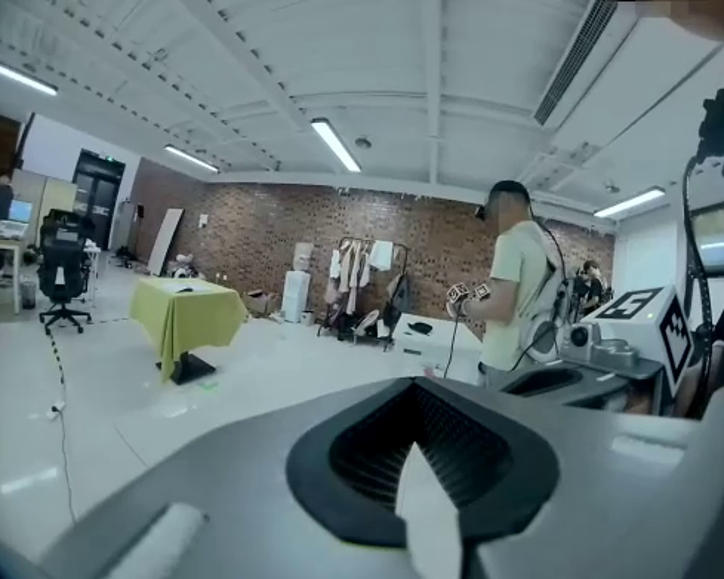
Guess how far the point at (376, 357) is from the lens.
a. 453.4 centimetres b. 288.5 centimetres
b

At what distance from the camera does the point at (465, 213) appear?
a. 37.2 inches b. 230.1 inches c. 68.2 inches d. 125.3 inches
d

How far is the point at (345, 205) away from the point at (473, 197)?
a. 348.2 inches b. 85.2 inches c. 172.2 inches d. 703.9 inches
b

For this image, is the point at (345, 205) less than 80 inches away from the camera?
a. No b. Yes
a

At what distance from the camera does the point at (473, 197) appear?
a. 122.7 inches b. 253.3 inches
a

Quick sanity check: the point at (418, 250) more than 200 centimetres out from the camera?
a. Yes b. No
a

